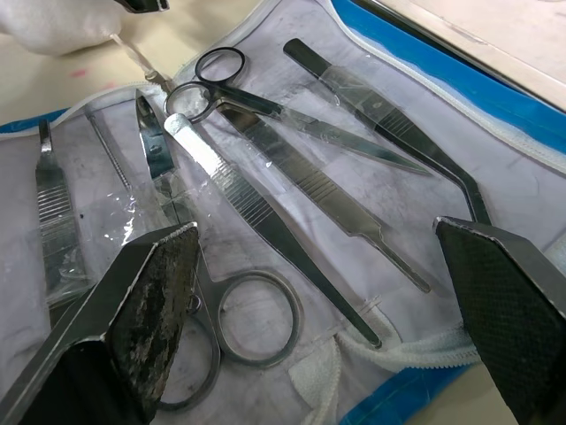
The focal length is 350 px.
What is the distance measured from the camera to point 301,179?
0.113 m

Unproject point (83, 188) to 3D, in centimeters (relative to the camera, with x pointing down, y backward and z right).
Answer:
(-0.8, -12.4, -7.1)

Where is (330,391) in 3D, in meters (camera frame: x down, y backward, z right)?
(0.042, -0.080, 0.011)

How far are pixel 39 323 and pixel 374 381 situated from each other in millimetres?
92

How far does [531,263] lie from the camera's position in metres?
0.065

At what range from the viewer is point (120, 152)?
132 mm

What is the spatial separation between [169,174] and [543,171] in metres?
0.118

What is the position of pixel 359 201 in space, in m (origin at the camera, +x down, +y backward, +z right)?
(-0.003, -0.105, 0.023)

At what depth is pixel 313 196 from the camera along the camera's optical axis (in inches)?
4.28

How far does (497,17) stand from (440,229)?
11.1 cm

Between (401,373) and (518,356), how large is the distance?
0.081ft

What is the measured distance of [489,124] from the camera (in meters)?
0.113

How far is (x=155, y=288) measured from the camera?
0.070 m

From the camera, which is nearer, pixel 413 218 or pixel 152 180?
pixel 413 218

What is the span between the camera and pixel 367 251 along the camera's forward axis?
0.097m

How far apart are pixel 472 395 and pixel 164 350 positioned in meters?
0.068

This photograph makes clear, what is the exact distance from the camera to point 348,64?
138 mm

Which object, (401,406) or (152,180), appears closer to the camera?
(401,406)

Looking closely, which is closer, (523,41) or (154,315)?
(154,315)

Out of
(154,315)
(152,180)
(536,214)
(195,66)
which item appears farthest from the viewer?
(195,66)

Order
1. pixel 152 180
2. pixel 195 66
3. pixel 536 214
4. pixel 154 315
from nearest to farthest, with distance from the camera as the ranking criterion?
pixel 154 315 < pixel 536 214 < pixel 152 180 < pixel 195 66

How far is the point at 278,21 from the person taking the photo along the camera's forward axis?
161 mm

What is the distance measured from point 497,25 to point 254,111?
0.105 meters
